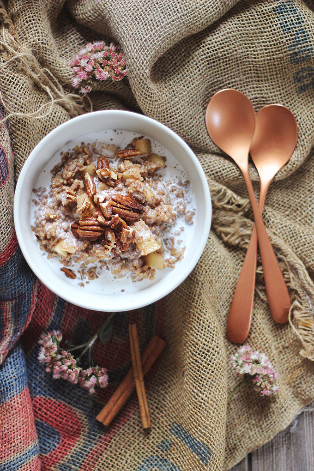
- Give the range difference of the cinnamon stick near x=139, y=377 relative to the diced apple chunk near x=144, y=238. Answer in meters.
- 0.080 metres
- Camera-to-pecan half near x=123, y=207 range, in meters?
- 0.392 metres
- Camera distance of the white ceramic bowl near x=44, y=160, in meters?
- 0.416 metres
